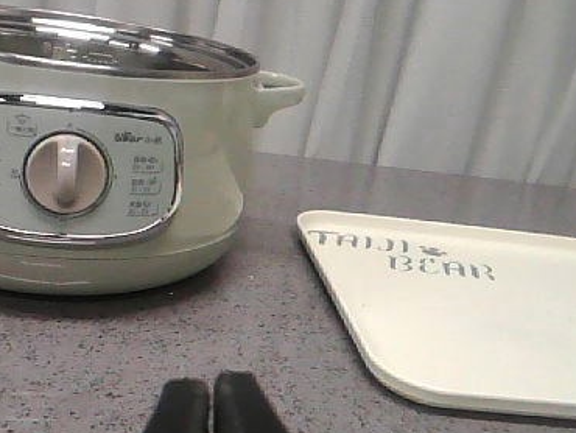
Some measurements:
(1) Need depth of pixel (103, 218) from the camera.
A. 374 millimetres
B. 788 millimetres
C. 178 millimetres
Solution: A.
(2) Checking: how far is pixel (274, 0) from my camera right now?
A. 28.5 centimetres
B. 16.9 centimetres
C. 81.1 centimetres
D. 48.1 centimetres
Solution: C.
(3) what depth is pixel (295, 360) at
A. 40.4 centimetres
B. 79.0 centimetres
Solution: A.
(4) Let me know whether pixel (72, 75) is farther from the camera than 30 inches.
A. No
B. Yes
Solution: A.
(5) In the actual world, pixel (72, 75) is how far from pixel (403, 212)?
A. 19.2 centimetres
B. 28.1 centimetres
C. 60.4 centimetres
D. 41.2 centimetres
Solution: D.
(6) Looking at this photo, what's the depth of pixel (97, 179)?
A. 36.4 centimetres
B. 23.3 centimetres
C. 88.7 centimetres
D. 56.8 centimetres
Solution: A.
